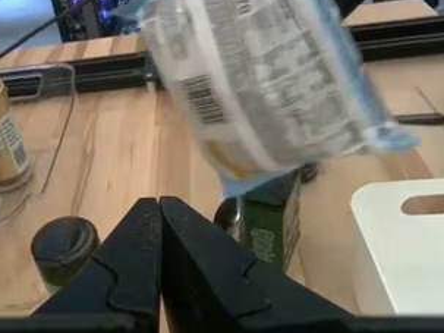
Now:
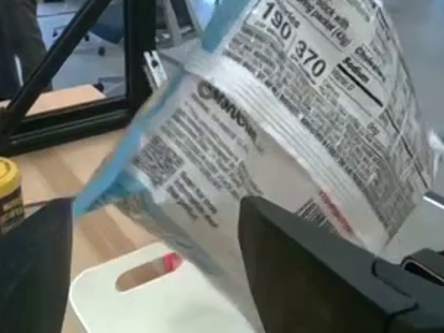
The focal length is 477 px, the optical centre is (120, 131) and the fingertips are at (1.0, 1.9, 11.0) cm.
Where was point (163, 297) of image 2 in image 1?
out of view
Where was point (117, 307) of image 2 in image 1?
[398, 227]
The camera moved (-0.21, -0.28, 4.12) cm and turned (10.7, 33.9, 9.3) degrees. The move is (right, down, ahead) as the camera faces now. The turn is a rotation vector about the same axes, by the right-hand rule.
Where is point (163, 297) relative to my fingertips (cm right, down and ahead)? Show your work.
Match in image 1: out of view, so can't triangulate
Depth ≈ 35.3 cm
Right of the camera = (x − centre x) × depth / focal length = (163 − 120) × 35.3 / 477 = 3.2 cm
Down from the camera = (y − centre y) × depth / focal length = (297 − 131) × 35.3 / 477 = 12.3 cm
Offset = (right, down, depth) − fingertips = (3.2, 12.3, 35.3) − (1.0, 1.9, 11.0) = (2.2, 10.4, 24.3) cm
Between the fingers? no
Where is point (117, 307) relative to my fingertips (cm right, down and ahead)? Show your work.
Match in image 1: (398, 227)
Lens distortion: small
Without the rotation = (398, 227) rotated by (-10.7, -33.9, -9.3) degrees = (112, 284)
Parallax in y = 284 − 307 = -23 px
Pixels from centre = 284 − 131 = 153 px
Depth = (focal length × move down − pixels from centre × move ahead) / parallax = (477 × (-0.28) − 153 × 4.12) / (-23) = (-133.56 − 630.36) / (-23) = -763.92 / (-23) = 33.2 cm
Right of the camera = (x − centre x) × depth / focal length = (117 − 120) × 33.2 / 477 = -0.2 cm
Down from the camera = (y − centre y) × depth / focal length = (307 − 131) × 33.2 / 477 = 12.2 cm
Offset = (right, down, depth) − fingertips = (-0.2, 12.2, 33.2) − (1.0, 1.9, 11.0) = (-1.2, 10.3, 22.2) cm
Between the fingers? no
